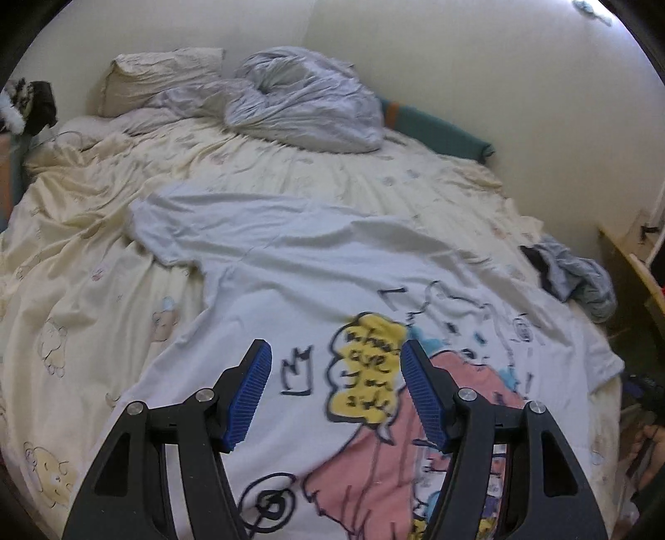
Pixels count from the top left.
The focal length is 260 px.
Prompt: Could you estimate how far the surface at (346, 197) is from the camera?
Response: It's about 490 millimetres away.

Prompt: Please tell me the depth of the surface at (458, 252) as seen from the camera.
Response: Close to 394 millimetres.

Prompt: How far off is the surface at (219, 430) from whoever took this picture?
Response: I'd estimate 62 millimetres.

Prompt: Estimate the real-world distance between the surface at (436, 413) and the surface at (219, 430).
Response: Best guess: 68 millimetres.

Prompt: Does the surface at (455, 213) sit beyond the 870 millimetres mark from the camera? Yes or no?
Response: no

